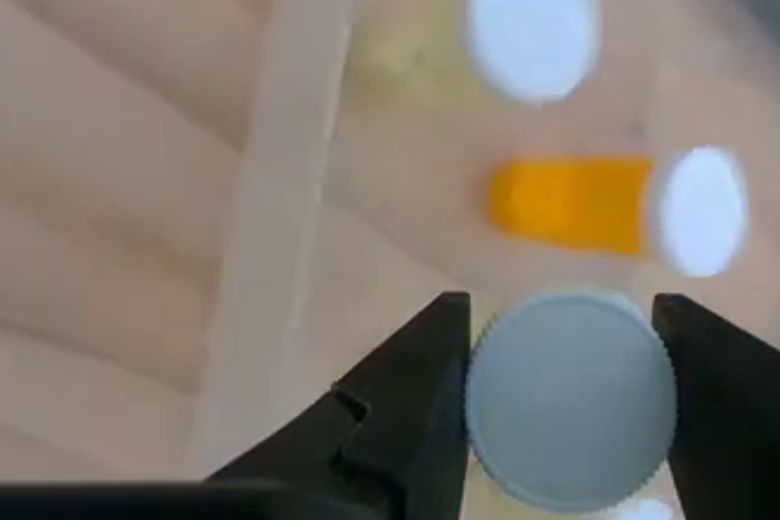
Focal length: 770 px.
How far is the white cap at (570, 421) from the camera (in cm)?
9.2
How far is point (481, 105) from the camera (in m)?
0.20
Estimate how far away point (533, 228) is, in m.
0.20
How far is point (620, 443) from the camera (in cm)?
9.3
